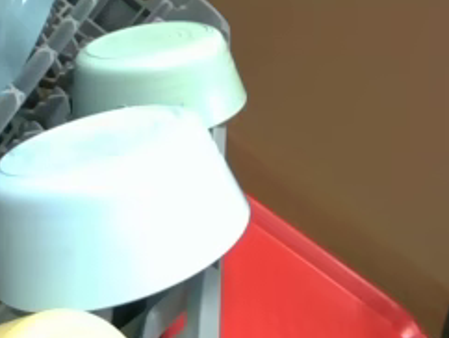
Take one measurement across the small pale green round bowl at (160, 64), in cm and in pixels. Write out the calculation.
Real size ~ 10.3 cm
Edges: (76, 64), (239, 78)
Apparent size = sqrt((239 - 76)**2 + (78 - 64)**2) = 164 px
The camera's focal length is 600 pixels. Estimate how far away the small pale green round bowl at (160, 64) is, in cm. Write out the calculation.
Distance from the camera = focal length * real size / apparent size = 600 * 10.3 / 164 = 37.7 cm
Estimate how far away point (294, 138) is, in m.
0.651
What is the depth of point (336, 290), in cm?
52.8
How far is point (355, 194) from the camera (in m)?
0.675
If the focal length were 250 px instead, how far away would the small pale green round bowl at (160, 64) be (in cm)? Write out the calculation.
Distance from the camera = focal length * real size / apparent size = 250 * 10.3 / 164 = 15.7 cm
